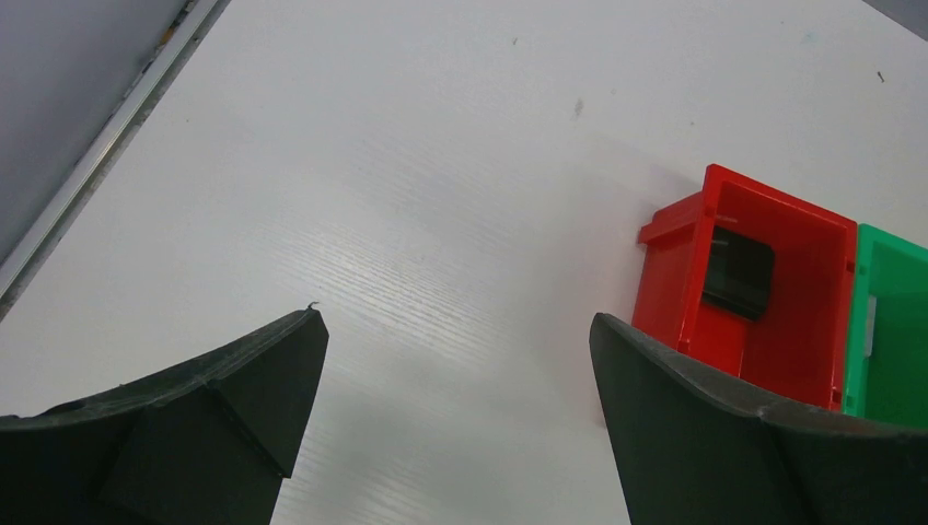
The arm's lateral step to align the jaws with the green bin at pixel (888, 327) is 35.0 cm right.
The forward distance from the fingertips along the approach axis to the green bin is 13.0 cm.
